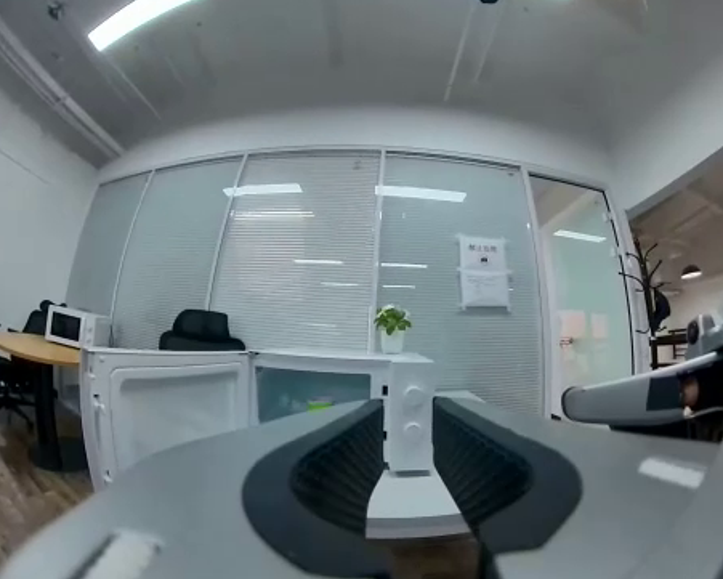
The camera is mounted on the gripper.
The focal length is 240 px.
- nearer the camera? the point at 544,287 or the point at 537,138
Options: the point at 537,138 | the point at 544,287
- the point at 544,287
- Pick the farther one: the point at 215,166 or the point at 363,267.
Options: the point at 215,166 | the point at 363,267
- the point at 215,166
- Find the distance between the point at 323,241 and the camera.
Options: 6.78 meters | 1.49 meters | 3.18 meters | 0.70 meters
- 1.49 meters
